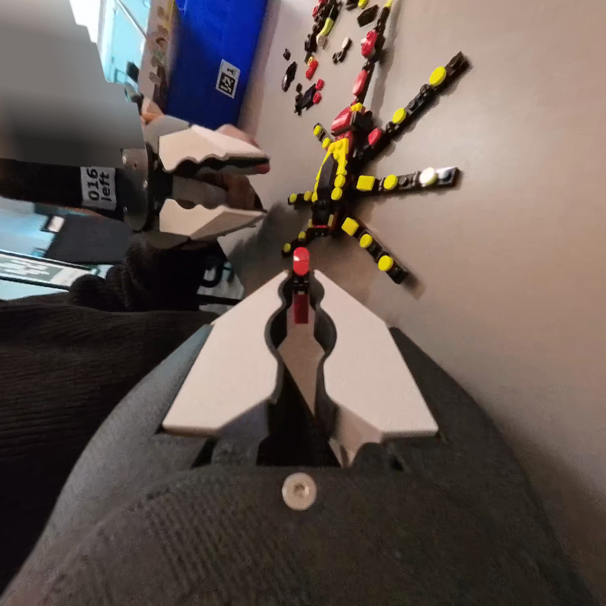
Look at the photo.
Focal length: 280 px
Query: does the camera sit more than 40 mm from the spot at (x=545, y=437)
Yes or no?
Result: Yes.
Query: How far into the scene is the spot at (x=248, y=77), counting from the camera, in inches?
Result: 17.4 in.
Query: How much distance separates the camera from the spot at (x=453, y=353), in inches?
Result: 4.9 in.
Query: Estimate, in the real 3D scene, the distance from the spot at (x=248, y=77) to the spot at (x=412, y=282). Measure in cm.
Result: 48.0 cm.
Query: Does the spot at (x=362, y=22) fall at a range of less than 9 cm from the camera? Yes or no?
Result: No.
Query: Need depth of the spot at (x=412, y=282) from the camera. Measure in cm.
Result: 14.7 cm.
